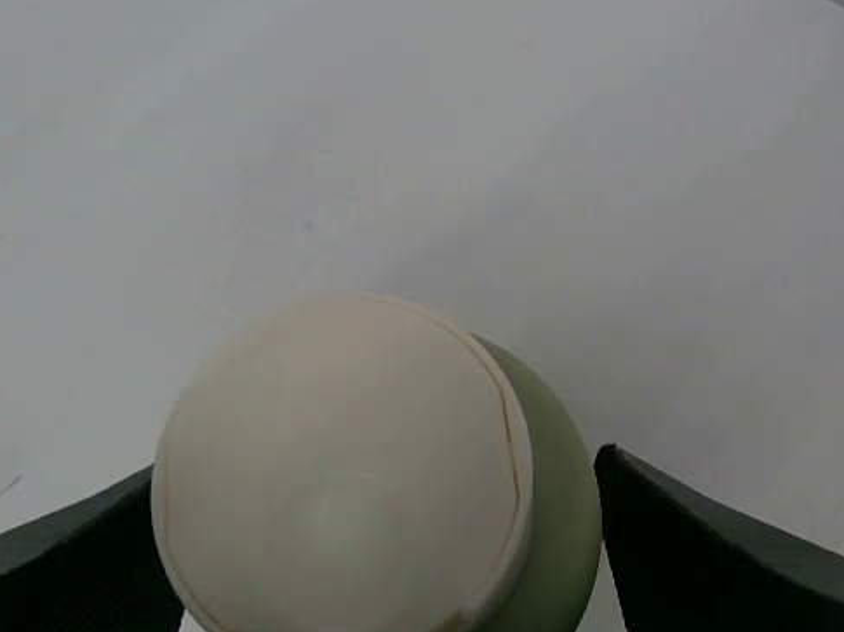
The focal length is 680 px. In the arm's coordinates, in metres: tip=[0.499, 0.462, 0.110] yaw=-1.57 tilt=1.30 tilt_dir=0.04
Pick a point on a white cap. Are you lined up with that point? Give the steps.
White cap: at (341, 490)
Going straight down, the gripper lands at: (404, 453)
Offset right in the image ≈ 0.001 m
Offset up in the image ≈ -0.024 m
Image right, in the arm's axes = (cos(yaw), sin(yaw)) = (cos(-1.57), sin(-1.57)) = (0.001, -1.000)
Image up, in the arm's axes = (-sin(yaw), cos(yaw)) = (1.000, 0.001)
Move = offset right × image right + offset up × image up = 0.001 × (0.001, -1.000) + (-0.024) × (1.000, 0.001) = (-0.024, -0.001) m
Goal = tip + move = (0.499, 0.462) + (-0.024, -0.001) = (0.475, 0.461) m
Length of the move = √((-0.024)² + (-0.001)²) = 0.024 m
Lined up (within 0.02 m)? 0.024 ≥ 0.02, so no
